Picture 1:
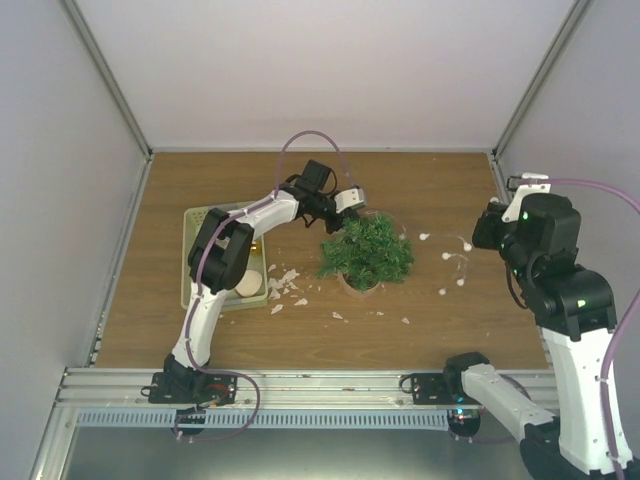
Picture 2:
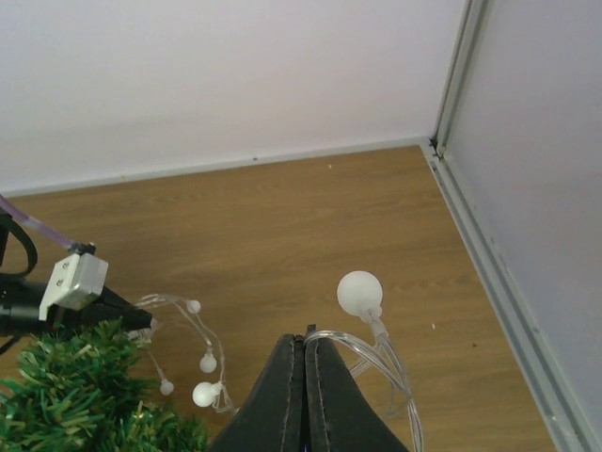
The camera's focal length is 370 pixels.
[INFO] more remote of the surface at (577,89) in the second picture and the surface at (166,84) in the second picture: The surface at (166,84) in the second picture.
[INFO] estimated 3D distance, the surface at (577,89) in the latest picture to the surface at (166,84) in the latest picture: 562 mm.
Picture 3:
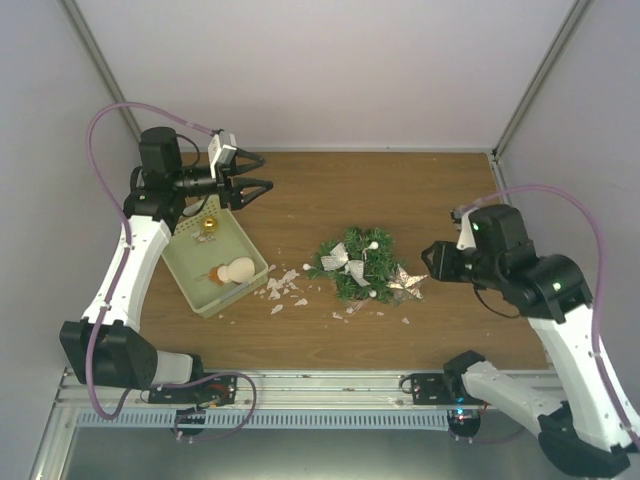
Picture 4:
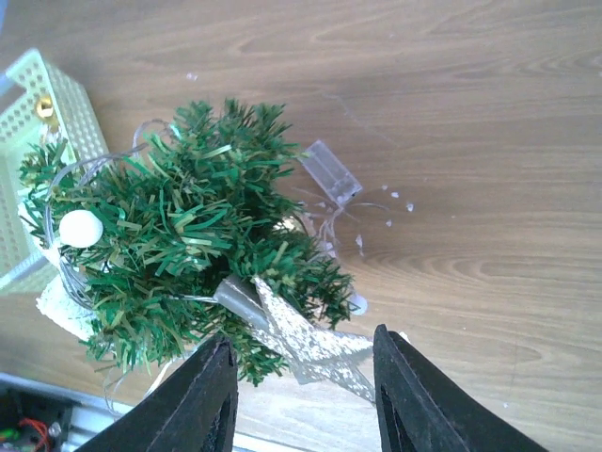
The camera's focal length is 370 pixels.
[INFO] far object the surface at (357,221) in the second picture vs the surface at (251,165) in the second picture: The surface at (251,165) in the second picture.
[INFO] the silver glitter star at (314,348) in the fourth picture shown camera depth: 186 mm.
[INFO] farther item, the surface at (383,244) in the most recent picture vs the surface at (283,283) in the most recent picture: The surface at (383,244) in the most recent picture.
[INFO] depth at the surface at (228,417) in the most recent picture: 89 mm.
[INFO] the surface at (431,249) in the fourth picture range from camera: 370 mm.
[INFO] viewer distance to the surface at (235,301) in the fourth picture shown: 198 mm.
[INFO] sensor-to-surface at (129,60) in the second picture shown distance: 557 mm.
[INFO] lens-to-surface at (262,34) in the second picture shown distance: 547 mm.
